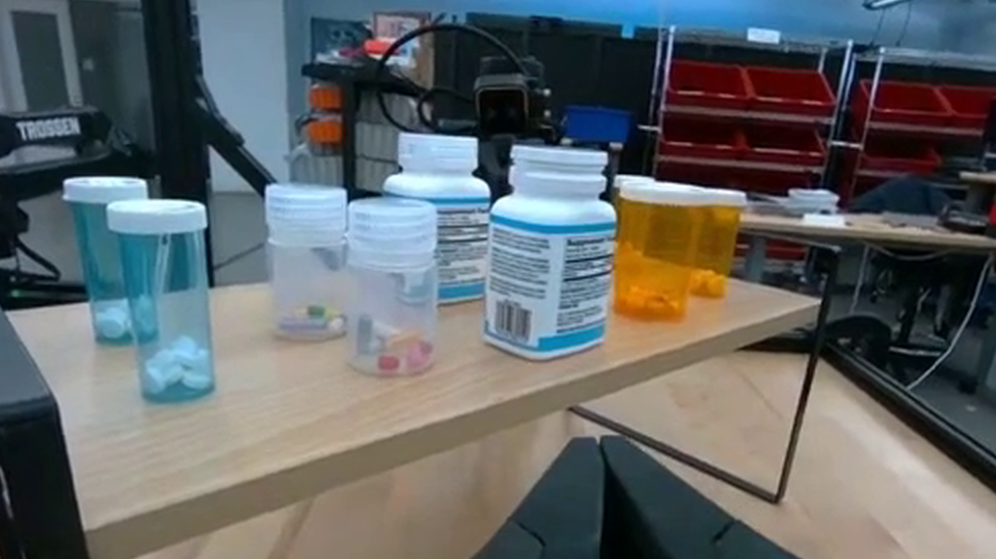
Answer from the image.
**Looking from the camera, where would a wedge on the white cap located at (137,216) stop it from drifting sideways into the bottle located at (553,222), left or right?**
right

**Moving the white cap located at (137,216) the least distance sideways to touch a side border, which border, left or right, would it touch?**
left

